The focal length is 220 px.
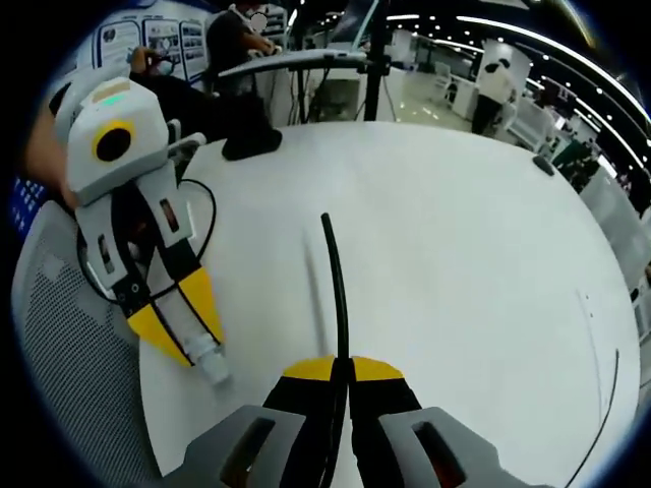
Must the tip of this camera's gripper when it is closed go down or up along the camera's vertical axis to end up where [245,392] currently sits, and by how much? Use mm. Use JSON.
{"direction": "down", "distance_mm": 41}

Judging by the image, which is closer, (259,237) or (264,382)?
(264,382)

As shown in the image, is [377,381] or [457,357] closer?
[377,381]

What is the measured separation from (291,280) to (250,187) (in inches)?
5.68

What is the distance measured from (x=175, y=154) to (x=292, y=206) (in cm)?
83.9

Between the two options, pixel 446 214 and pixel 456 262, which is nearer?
pixel 456 262

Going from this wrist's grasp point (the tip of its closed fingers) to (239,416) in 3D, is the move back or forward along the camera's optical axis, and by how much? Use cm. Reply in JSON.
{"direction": "back", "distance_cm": 7.9}

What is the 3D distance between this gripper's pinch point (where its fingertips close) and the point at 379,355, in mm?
39

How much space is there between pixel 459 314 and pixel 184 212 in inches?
9.16

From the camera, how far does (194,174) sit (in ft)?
0.897

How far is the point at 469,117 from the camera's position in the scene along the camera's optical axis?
2.500 metres

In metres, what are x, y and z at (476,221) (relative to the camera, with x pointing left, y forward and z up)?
(-0.183, 0.233, 0.040)

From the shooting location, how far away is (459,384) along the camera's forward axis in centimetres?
12.8

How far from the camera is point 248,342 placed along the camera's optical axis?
14.6 cm

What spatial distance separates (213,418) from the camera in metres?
0.106

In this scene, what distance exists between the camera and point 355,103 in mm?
1617

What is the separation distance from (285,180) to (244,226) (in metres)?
0.084

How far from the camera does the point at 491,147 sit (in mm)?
404

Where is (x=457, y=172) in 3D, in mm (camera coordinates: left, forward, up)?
(-201, 296, 132)

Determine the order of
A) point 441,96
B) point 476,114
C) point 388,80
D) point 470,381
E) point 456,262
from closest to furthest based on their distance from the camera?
point 470,381, point 456,262, point 388,80, point 476,114, point 441,96

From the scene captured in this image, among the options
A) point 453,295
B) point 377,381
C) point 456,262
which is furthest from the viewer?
point 456,262

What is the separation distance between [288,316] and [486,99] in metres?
3.546

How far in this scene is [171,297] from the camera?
0.161 meters

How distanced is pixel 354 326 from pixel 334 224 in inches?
4.14

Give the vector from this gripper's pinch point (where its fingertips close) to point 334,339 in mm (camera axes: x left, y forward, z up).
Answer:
(5, 27, -3)

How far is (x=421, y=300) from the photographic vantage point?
0.564ft

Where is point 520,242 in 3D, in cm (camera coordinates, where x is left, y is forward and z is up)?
(-26.0, 21.8, 1.4)
